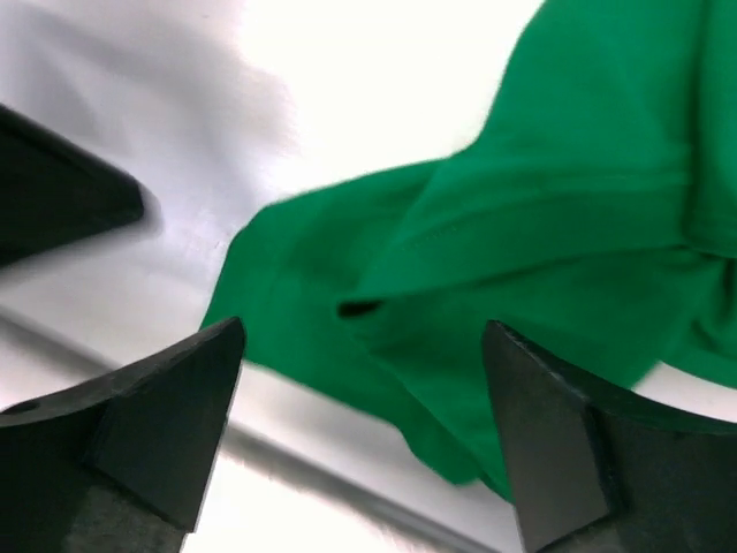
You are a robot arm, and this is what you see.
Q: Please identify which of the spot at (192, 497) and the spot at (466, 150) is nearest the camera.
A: the spot at (192, 497)
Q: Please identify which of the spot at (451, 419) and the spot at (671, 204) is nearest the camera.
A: the spot at (671, 204)
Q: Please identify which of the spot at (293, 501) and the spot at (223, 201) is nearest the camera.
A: the spot at (223, 201)
